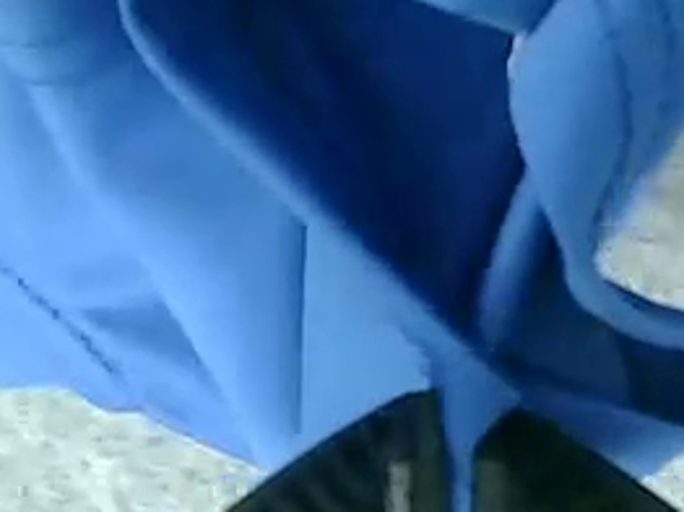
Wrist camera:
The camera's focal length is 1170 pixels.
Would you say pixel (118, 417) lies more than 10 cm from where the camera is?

Yep.

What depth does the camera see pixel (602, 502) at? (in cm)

That's 11.1 cm.

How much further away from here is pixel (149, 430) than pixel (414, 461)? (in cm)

The gap is 9.5 cm.

